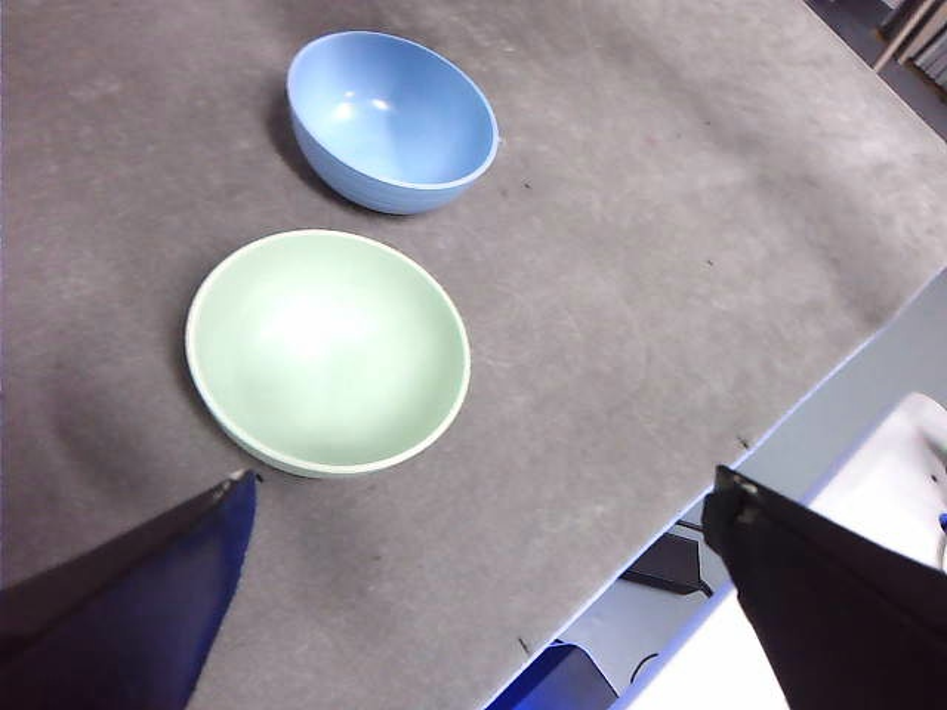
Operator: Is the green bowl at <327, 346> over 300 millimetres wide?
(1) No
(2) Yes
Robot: 1
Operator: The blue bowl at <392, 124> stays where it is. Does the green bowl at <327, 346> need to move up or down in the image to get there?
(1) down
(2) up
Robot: 2
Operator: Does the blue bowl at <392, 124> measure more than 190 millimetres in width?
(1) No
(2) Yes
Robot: 1
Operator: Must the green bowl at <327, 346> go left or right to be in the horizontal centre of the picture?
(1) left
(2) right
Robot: 2
